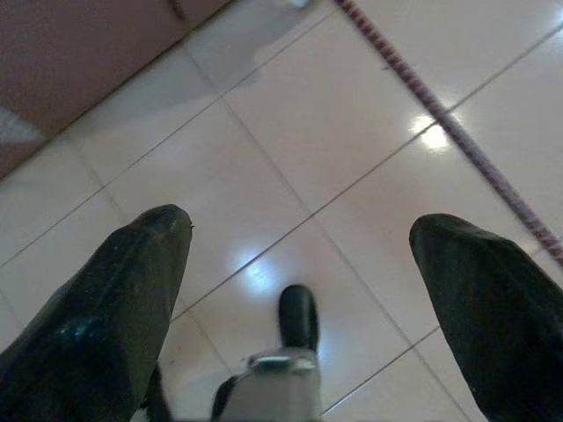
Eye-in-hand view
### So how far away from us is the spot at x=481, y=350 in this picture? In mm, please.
approximately 71 mm

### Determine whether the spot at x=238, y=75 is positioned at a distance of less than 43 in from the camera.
yep

